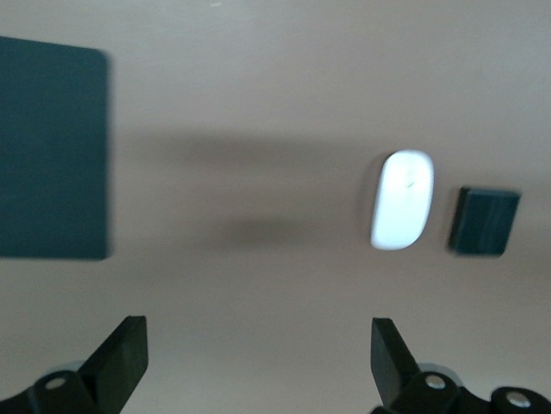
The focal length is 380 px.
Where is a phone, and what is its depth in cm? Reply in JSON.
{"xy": [484, 221], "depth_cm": 45.3}
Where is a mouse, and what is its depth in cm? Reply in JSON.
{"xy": [402, 201], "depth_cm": 42.1}
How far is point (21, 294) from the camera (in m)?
0.389
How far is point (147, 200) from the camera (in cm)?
38.5
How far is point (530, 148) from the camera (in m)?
0.450
